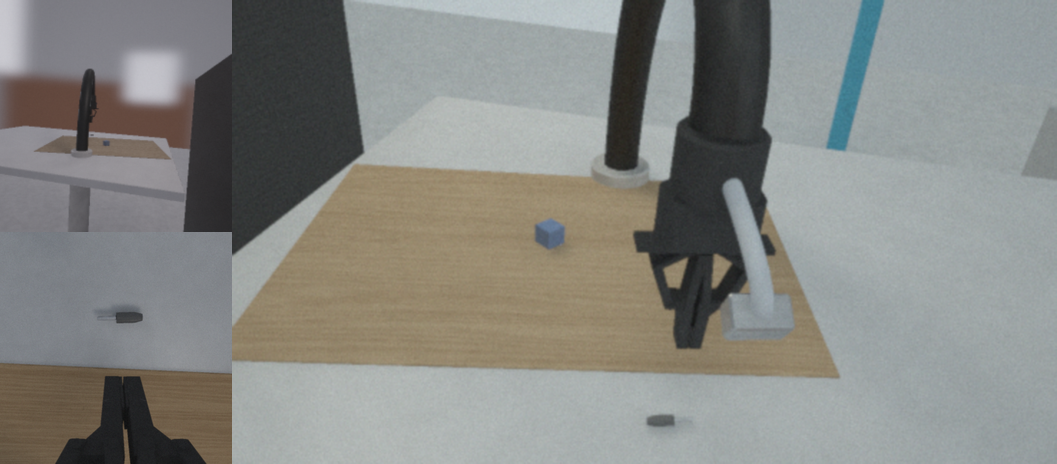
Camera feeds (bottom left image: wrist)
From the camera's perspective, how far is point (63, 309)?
20.2cm

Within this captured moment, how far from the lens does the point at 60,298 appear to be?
0.643ft

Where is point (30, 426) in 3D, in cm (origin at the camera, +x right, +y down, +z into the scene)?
(-11.7, 10.7, 29.4)

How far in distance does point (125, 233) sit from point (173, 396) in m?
0.194

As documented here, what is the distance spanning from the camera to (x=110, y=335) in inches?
8.72

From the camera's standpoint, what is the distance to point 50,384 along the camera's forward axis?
0.252 m

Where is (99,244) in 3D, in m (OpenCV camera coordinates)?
(-0.013, -0.082, 0.173)

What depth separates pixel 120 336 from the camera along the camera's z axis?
0.224 metres

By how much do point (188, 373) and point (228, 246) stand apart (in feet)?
0.438

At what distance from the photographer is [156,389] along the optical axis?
0.266 metres

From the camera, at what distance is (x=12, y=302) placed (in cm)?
19.5

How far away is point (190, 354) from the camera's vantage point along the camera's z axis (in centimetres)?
24.2

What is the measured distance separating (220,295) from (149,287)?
6.6cm

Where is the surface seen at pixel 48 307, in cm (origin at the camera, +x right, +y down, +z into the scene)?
(-6.3, -3.8, 20.0)

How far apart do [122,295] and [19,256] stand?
0.302 feet

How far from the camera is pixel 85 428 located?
0.302 metres
